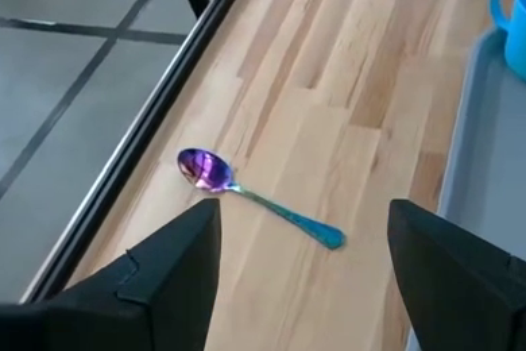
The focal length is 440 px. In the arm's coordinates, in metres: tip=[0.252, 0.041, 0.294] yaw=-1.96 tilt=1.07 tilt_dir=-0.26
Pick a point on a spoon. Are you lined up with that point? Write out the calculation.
Spoon: pixel (255, 200)
Where the gripper would land if lowered vertically: below the image
Error right in the image: about -0.095 m
Error up in the image: about 0.202 m
Image right, in the arm's axes = (cos(yaw), sin(yaw)) = (cos(-1.96), sin(-1.96)) = (-0.379, -0.925)
Image up, in the arm's axes = (-sin(yaw), cos(yaw)) = (0.925, -0.379)
Move = error right * image right + error up * image up = -0.095 * (-0.379, -0.925) + 0.202 * (0.925, -0.379) = (0.223, 0.011) m
Target = tip + move = (0.252, 0.041) + (0.223, 0.011) = (0.475, 0.052) m
Length of the move = sqrt(0.223^2 + 0.011^2) = 0.223 m
Lined up (within 0.02 m)? 0.223 >= 0.02, so no
